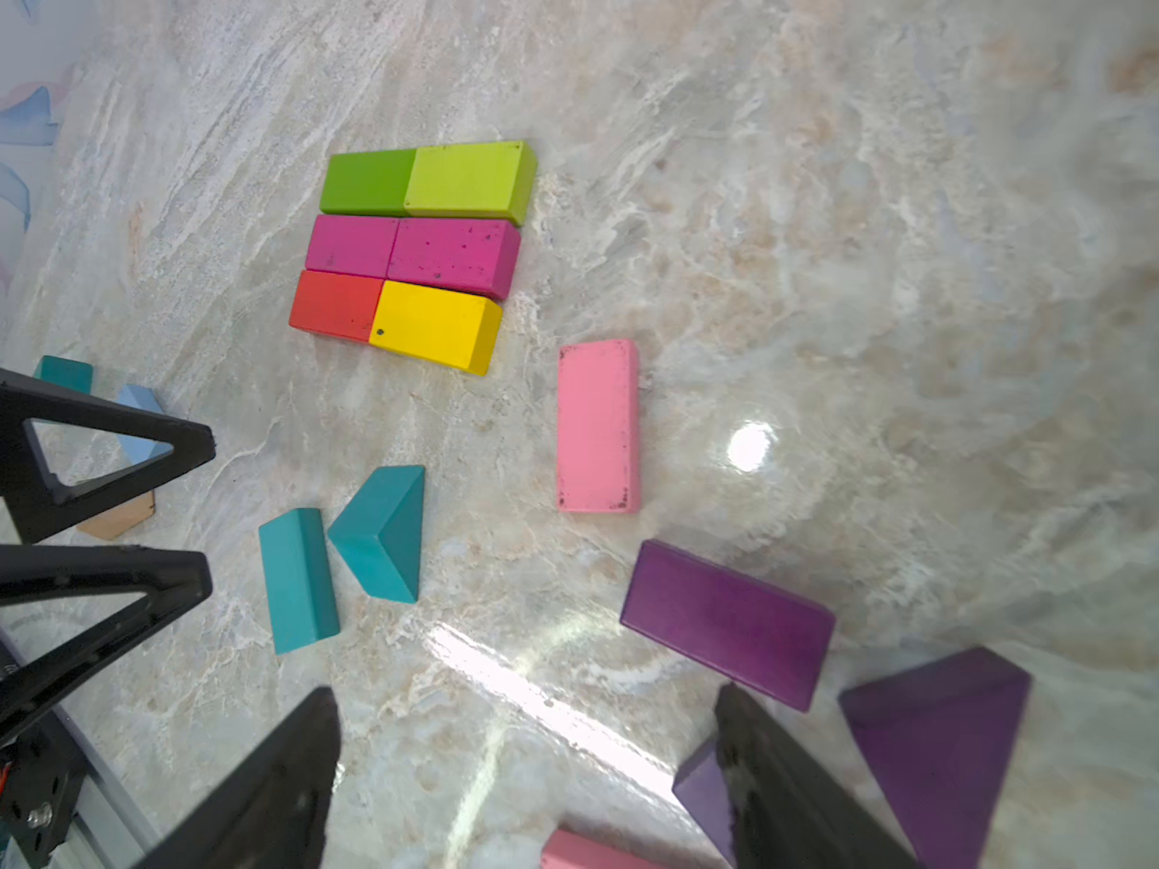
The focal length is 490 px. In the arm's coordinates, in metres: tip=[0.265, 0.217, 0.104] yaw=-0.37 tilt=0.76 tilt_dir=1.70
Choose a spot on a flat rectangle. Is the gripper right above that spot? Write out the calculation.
Flat rectangle: at (412, 255)
Spot straight below the gripper: (636, 637)
Gap right in the image: about -0.099 m
Gap up in the image: about 0.152 m
Image right, in the arm's axes = (cos(yaw), sin(yaw)) = (cos(-0.37), sin(-0.37)) = (0.932, -0.362)
Image up, in the arm's axes = (-sin(yaw), cos(yaw)) = (0.362, 0.932)
Move = gap right * image right + gap up * image up = -0.099 * (0.932, -0.362) + 0.152 * (0.362, 0.932) = (-0.037, 0.178) m
Target = tip + move = (0.265, 0.217) + (-0.037, 0.178) = (0.228, 0.395) m
Distance to move = sqrt((-0.037)^2 + 0.178^2) = 0.182 m
Lined up (within 0.02 m)? 0.182 >= 0.02, so no
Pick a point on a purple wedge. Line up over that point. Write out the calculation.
Purple wedge: at (938, 744)
Spot straight below the gripper: (636, 637)
Gap right in the image: about 0.078 m
Gap up in the image: about -0.015 m
Image right, in the arm's axes = (cos(yaw), sin(yaw)) = (cos(-0.37), sin(-0.37)) = (0.932, -0.362)
Image up, in the arm's axes = (-sin(yaw), cos(yaw)) = (0.362, 0.932)
Move = gap right * image right + gap up * image up = 0.078 * (0.932, -0.362) + (-0.015) * (0.362, 0.932) = (0.067, -0.042) m
Target = tip + move = (0.265, 0.217) + (0.067, -0.042) = (0.332, 0.175) m
Distance to move = sqrt(0.067^2 + (-0.042)^2) = 0.079 m
Lined up already (within 0.02 m)? 0.079 >= 0.02, so no
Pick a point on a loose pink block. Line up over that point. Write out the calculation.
Loose pink block: at (599, 426)
Spot straight below the gripper: (636, 637)
Gap right in the image: about -0.011 m
Gap up in the image: about 0.069 m
Image right, in the arm's axes = (cos(yaw), sin(yaw)) = (cos(-0.37), sin(-0.37)) = (0.932, -0.362)
Image up, in the arm's axes = (-sin(yaw), cos(yaw)) = (0.362, 0.932)
Move = gap right * image right + gap up * image up = -0.011 * (0.932, -0.362) + 0.069 * (0.362, 0.932) = (0.015, 0.068) m
Target = tip + move = (0.265, 0.217) + (0.015, 0.068) = (0.280, 0.285) m
Distance to move = sqrt(0.015^2 + 0.068^2) = 0.070 m
Lined up already (within 0.02 m)? 0.070 >= 0.02, so no
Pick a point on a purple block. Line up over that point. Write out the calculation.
Purple block: at (728, 625)
Spot straight below the gripper: (636, 637)
Gap right in the image: about 0.030 m
Gap up in the image: about 0.005 m
Image right, in the arm's axes = (cos(yaw), sin(yaw)) = (cos(-0.37), sin(-0.37)) = (0.932, -0.362)
Image up, in the arm's axes = (-sin(yaw), cos(yaw)) = (0.362, 0.932)
Move = gap right * image right + gap up * image up = 0.030 * (0.932, -0.362) + 0.005 * (0.362, 0.932) = (0.030, -0.006) m
Target = tip + move = (0.265, 0.217) + (0.030, -0.006) = (0.295, 0.211) m
Distance to move = sqrt(0.030^2 + (-0.006)^2) = 0.031 m
Lined up already (within 0.02 m)? 0.031 >= 0.02, so no
